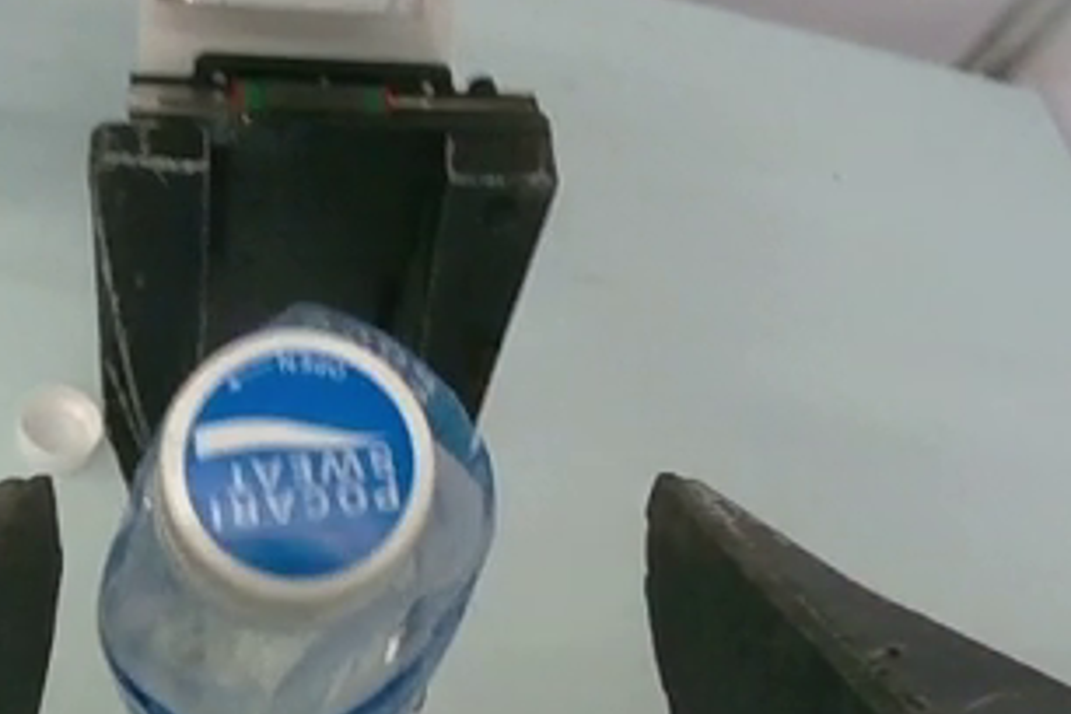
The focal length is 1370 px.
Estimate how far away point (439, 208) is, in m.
0.26
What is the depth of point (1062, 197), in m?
0.86
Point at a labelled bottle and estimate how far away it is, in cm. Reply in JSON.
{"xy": [309, 526], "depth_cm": 14.3}
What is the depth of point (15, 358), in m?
0.53
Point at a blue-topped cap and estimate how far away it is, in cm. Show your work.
Location: (292, 456)
Opposite edges: (159, 465), (432, 465)
Span in pixels = 432 − 159 = 273 px
True span ≈ 2.9 cm
Distance = focal length × true span / span in pixels = 1370 × 2.9 / 273 = 14.6 cm
